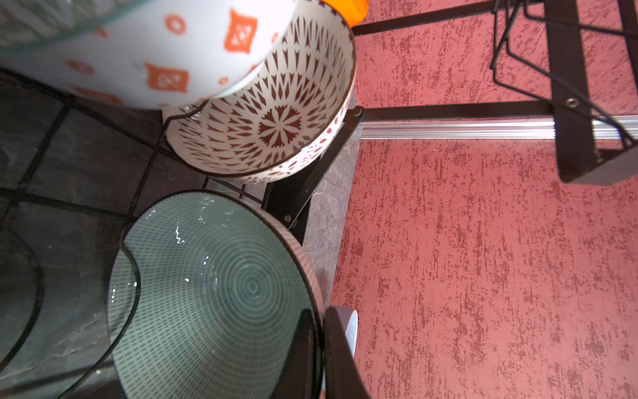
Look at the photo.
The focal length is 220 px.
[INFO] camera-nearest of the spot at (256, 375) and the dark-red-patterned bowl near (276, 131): the spot at (256, 375)
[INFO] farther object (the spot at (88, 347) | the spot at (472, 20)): the spot at (472, 20)
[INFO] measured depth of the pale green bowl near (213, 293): 14 cm
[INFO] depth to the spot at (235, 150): 16 cm
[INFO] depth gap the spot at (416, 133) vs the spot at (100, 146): 52 cm
